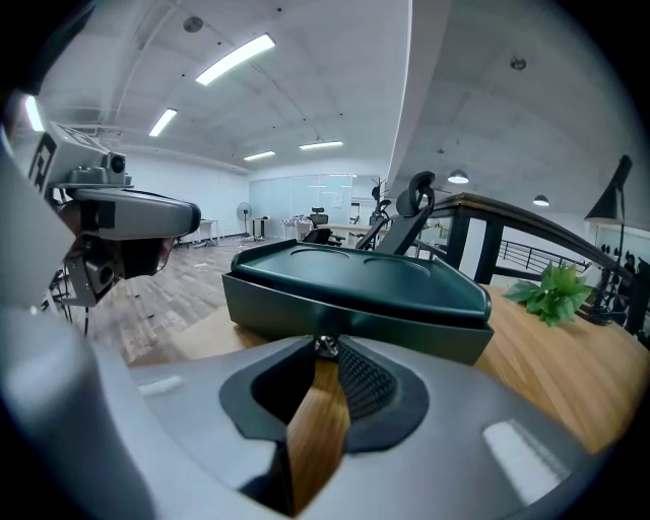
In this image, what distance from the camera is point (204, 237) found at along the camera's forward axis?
4469mm

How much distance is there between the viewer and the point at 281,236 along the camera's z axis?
18.758 ft

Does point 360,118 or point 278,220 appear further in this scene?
point 278,220

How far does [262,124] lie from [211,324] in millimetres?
5597

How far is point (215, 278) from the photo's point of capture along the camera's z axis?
2010mm

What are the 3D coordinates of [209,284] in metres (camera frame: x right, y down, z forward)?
(-1.586, 0.338, 1.817)

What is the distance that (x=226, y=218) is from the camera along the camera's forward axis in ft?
17.333

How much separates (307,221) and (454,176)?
4152 mm

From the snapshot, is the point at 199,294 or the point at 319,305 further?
the point at 199,294

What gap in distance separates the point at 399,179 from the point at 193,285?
23.678ft

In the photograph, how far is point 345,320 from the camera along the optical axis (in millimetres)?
118

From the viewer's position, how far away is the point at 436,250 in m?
0.637

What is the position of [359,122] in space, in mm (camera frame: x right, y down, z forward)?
(923, -3786, 3349)

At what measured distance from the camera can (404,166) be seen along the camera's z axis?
15.926 ft

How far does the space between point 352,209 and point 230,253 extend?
393.9cm

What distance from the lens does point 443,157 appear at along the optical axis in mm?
3718

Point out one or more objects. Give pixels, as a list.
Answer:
- small metal fitting (326, 346)

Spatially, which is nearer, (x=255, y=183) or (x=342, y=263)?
(x=342, y=263)
